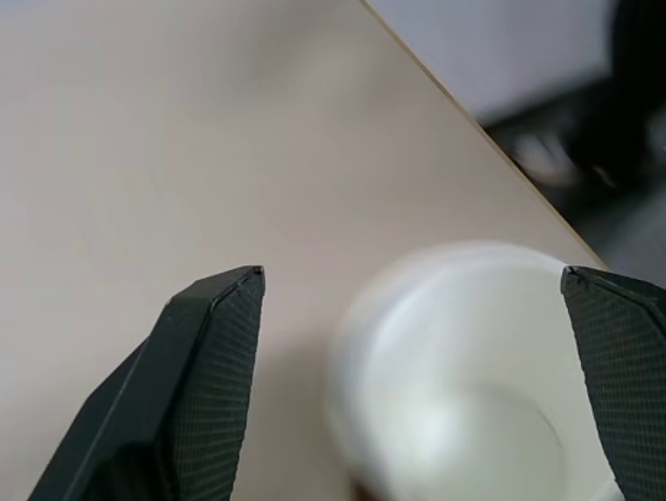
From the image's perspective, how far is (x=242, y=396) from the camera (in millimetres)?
90

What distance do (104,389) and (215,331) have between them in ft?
0.050

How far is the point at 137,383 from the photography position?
2.61 inches

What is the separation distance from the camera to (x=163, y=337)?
0.237 feet

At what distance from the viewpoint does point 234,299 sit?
0.084 metres

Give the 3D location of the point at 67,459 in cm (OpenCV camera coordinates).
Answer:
(-2.8, 2.2, 6.1)

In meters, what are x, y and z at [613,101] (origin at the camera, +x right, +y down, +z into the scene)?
(0.479, -0.254, 0.944)

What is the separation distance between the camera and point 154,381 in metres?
0.066

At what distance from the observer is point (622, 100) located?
93.0cm

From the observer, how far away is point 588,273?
0.095 m

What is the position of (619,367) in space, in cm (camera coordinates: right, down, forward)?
(4.2, 1.7, 8.3)

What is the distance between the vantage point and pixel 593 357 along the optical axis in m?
0.093

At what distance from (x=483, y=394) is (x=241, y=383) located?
0.637 ft

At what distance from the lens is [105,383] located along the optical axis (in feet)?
0.221
